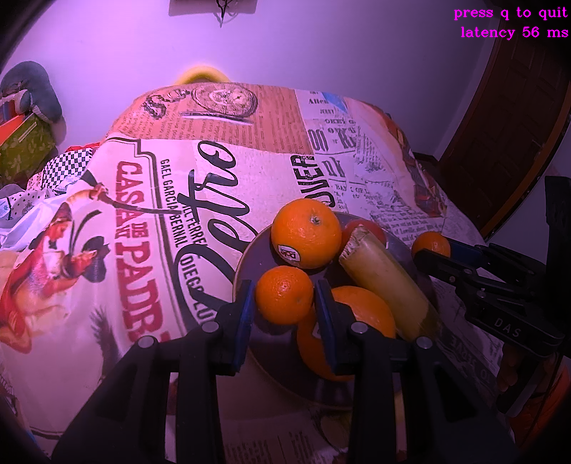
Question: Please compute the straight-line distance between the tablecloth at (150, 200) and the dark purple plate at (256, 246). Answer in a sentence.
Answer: That's roughly 14.5 cm.

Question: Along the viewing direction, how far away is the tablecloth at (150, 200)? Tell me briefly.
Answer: 22.0 cm from the camera.

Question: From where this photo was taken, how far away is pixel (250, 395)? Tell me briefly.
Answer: About 12.1 cm from the camera.

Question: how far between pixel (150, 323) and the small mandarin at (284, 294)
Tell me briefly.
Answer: Around 11.5 cm, point to point.

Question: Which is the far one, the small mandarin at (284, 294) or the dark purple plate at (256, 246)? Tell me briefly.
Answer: Probably the dark purple plate.

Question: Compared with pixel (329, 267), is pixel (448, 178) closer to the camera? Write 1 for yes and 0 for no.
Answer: 0

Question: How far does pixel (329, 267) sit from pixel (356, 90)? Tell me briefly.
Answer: About 135.7 cm apart.

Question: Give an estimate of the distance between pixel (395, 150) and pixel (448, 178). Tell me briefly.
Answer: Straight line: 188.8 cm.

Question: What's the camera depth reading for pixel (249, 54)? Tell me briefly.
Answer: Around 82.1 cm.

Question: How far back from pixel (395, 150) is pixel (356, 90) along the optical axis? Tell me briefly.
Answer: 76.4 cm more distance.

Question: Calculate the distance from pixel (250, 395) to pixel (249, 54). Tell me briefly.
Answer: Straight line: 122.4 cm.

